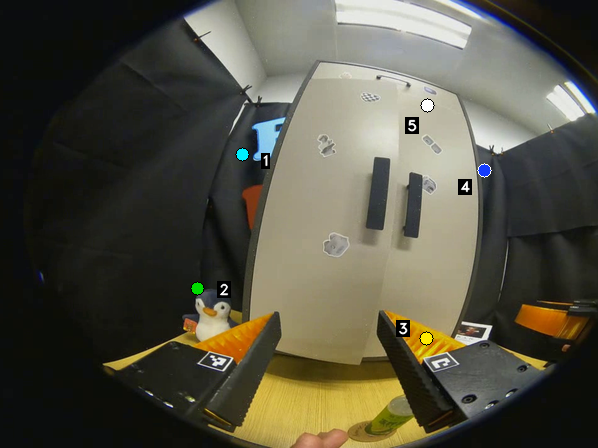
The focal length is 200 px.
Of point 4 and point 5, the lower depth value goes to point 5.
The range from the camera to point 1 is 1.112 m.
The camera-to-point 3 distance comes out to 0.086 m.
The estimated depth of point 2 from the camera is 0.998 m.
